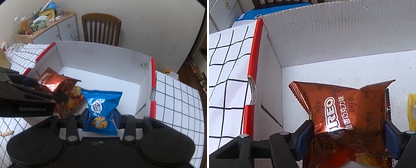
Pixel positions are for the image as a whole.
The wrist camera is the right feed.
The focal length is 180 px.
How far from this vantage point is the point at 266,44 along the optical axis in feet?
0.73

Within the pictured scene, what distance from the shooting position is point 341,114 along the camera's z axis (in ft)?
0.43

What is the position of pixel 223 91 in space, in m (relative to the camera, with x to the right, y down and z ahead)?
(-0.150, 0.013, 0.284)

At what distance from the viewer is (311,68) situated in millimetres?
286

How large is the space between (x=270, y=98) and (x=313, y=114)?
0.291 ft

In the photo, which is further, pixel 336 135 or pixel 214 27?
pixel 214 27

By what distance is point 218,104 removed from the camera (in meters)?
0.28

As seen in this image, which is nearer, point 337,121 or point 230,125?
point 337,121

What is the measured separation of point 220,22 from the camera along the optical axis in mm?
776

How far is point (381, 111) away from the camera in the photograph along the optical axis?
129 millimetres

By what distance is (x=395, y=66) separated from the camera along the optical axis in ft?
0.87

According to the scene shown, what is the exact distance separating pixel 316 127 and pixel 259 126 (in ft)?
0.20

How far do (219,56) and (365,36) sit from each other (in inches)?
11.06

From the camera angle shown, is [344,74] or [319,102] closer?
[319,102]

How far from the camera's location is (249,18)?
88.5 cm

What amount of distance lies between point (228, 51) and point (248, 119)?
0.816ft

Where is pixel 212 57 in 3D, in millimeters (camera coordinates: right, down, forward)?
(-210, -51, 339)
